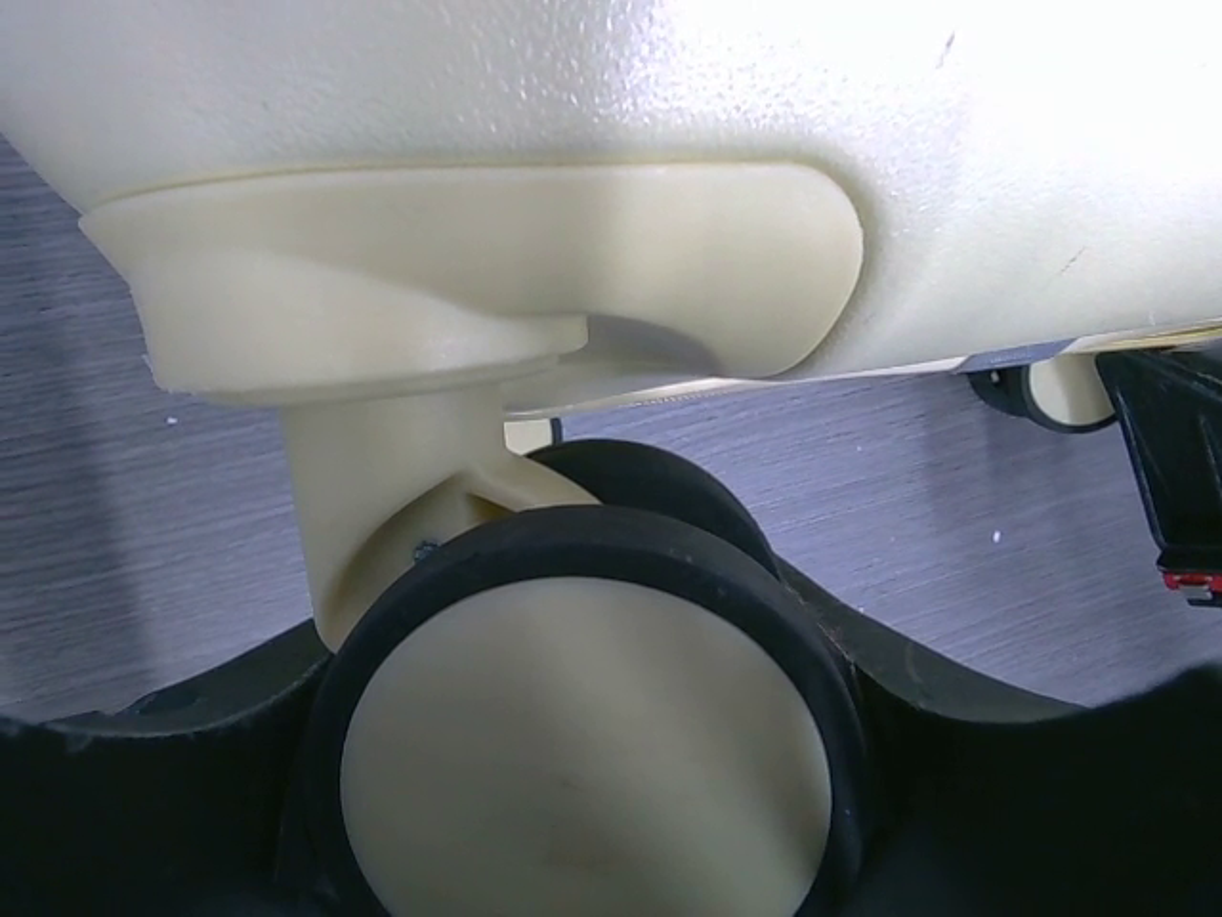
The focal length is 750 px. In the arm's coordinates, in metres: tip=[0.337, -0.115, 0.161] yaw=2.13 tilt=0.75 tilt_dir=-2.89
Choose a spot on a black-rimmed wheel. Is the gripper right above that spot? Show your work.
Black-rimmed wheel: pixel (583, 753)
Where the gripper would land: (493, 449)
Gap right in the picture ≈ -0.021 m (as if seen from straight overhead; perspective puts the point's pixel right of the landing spot)
Gap up in the picture ≈ 0.002 m
Picture right, in the arm's axes = (cos(yaw), sin(yaw)) = (cos(2.13), sin(2.13)) = (-0.531, 0.848)
Picture up, in the arm's axes = (-sin(yaw), cos(yaw)) = (-0.848, -0.531)
Move = gap right × picture right + gap up × picture up = -0.021 × (-0.531, 0.848) + 0.002 × (-0.848, -0.531) = (0.009, -0.019) m
Goal = tip + move = (0.337, -0.115) + (0.009, -0.019) = (0.346, -0.134) m
Length of the move = √(0.009² + (-0.019)²) = 0.021 m
Lined up (within 0.02 m)? 0.021 ≥ 0.02, so no
